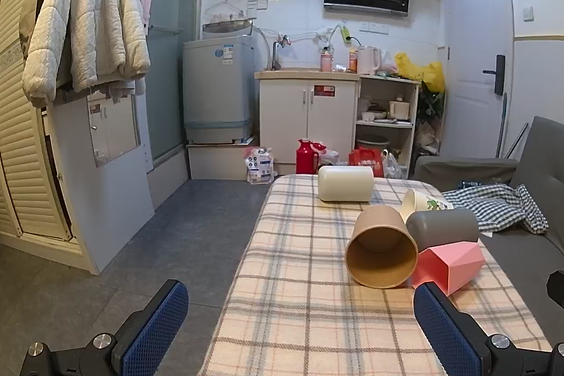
distance from camera to the cream cup at x=345, y=183? Roughly is fine. Answer: 0.51 m
distance from camera to the plaid-covered table at x=311, y=345? Roughly is fine. Answer: 0.24 m
distance from camera to the white printed paper cup at x=422, y=202? Roughly is fine. Answer: 0.41 m
distance from camera to the grey cup at x=444, y=226? Roughly is fine. Answer: 0.34 m
distance from camera to the pink faceted cup at x=448, y=263? Roughly is fine. Answer: 0.26 m
distance from camera to the brown cup at x=381, y=247? Roughly is fine. Answer: 0.36 m
how wide would u say the cream cup at x=345, y=183 is
Roughly is fine. Answer: 0.07 m
How much distance lies between the white printed paper cup at x=422, y=202 and the plaid-covered table at x=311, y=345, point to point? Roughly is fine. Answer: 0.28 m
